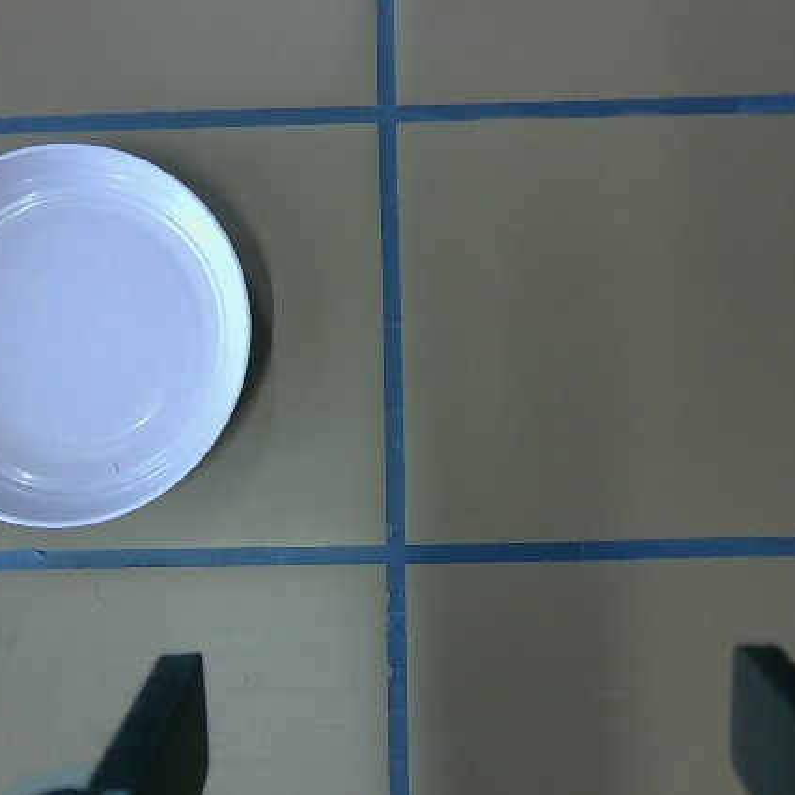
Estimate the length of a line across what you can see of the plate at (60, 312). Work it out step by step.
Actual span ≈ 19.7 cm
Opposite edges: (59, 144), (59, 525)
Span in pixels = 525 − 144 = 381 px
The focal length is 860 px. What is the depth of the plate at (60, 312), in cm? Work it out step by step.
Depth = focal length × actual span / span in pixels = 860 × 19.7 / 381 = 44.5 cm
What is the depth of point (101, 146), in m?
0.47
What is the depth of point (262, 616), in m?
0.45
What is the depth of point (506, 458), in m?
0.46
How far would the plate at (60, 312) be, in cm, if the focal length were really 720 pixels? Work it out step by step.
Depth = focal length × actual span / span in pixels = 720 × 19.7 / 381 = 37.2 cm
